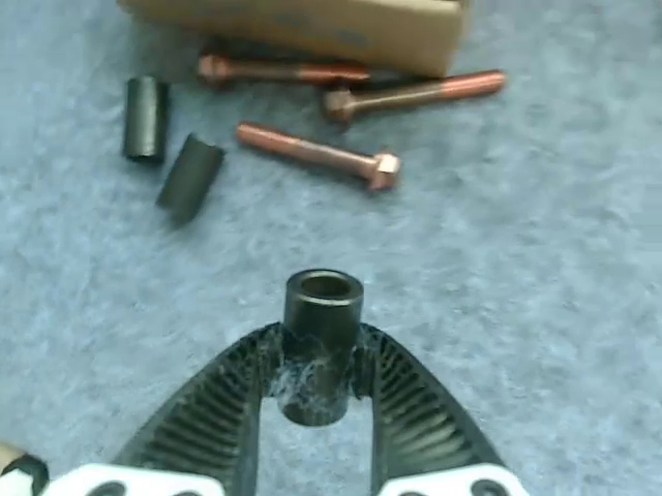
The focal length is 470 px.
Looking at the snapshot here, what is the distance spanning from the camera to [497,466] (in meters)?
0.077

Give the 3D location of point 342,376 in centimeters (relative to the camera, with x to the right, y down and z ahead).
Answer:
(0.0, 3.1, 11.4)

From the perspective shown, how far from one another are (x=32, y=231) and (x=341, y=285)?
18.2cm

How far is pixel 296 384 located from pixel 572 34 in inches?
7.35

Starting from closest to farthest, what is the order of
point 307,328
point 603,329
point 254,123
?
point 307,328, point 603,329, point 254,123

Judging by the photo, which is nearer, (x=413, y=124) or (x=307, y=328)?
(x=307, y=328)

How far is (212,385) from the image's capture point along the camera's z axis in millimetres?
97

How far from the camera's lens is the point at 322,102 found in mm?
211

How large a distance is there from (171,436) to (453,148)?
162 mm

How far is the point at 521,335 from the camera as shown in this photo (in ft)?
0.632

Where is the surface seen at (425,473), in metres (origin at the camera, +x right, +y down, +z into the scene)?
(0.014, 0.038, 0.078)

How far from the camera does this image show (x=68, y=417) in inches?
8.42

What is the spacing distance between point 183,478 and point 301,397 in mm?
44

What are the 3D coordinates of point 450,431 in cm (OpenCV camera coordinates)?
(2.0, 3.4, 8.7)

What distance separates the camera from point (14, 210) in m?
0.226

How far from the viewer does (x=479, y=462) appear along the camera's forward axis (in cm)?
8.0

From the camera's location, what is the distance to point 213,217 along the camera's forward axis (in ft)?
0.701

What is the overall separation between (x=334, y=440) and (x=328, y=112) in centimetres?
14.0

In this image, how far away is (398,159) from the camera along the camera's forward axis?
0.672ft

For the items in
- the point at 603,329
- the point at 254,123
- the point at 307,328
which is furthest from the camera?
the point at 254,123

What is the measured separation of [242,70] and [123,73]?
64 mm

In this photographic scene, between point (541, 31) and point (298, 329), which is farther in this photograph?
point (541, 31)

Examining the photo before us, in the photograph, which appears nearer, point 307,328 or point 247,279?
point 307,328
